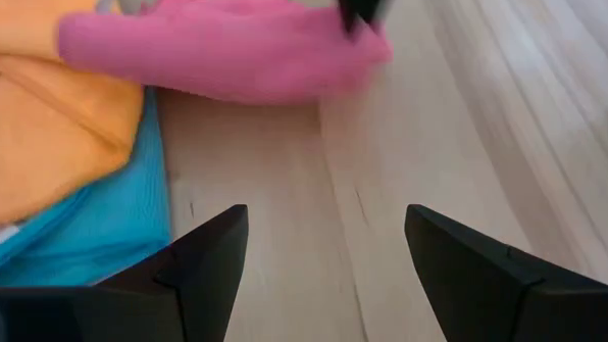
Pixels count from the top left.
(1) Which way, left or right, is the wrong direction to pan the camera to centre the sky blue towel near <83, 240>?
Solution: Right
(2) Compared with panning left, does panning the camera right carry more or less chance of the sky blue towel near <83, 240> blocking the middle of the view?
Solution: Less
